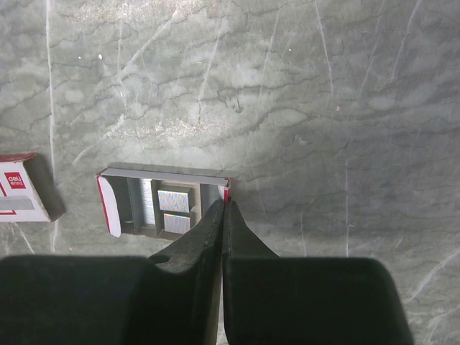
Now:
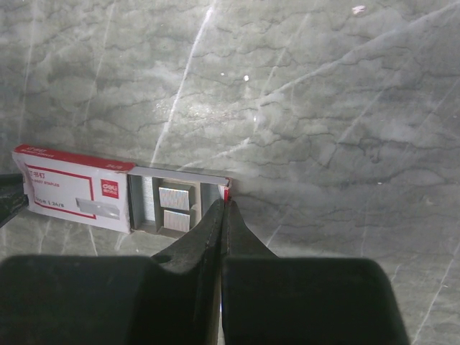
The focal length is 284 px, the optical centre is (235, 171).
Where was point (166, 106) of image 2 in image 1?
[45, 100]
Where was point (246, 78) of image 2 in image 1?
[100, 57]
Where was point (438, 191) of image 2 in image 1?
[306, 128]
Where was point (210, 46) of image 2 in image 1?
[60, 33]
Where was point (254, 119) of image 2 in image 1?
[121, 94]
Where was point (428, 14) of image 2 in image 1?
out of view
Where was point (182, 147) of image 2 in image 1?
[72, 136]
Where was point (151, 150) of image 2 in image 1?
[47, 145]
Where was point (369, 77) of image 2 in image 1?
[201, 29]
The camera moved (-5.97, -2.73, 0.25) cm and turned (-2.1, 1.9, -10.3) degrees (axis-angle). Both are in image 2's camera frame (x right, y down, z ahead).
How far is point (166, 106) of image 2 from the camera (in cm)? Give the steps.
Match in image 1: (45, 100)
Lens distortion: small
With the camera's turn undone = (45, 100) rotated by (2.1, -1.9, 10.3) degrees = (46, 52)
Shift in x = 46 - 166 = -120 px
Pixels from centre = 46 - 235 = -189 px
Depth = (focal length · move right - pixels from centre · move ahead) / shift = (284 · (-5.97) - (-189) · 0.25) / (-120) = (-1695.48 - (-47.25)) / (-120) = -1648.23 / (-120) = 13.7 cm
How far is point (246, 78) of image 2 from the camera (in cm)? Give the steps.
Match in image 1: (100, 57)
Lens distortion: small
With the camera's turn undone = (100, 57) rotated by (2.1, -1.9, 10.3) degrees = (110, 19)
Shift in x = 110 - 246 = -136 px
Pixels from centre = 110 - 235 = -125 px
Depth = (focal length · move right - pixels from centre · move ahead) / shift = (284 · (-5.97) - (-125) · 0.25) / (-136) = (-1695.48 - (-31.25)) / (-136) = -1664.23 / (-136) = 12.2 cm
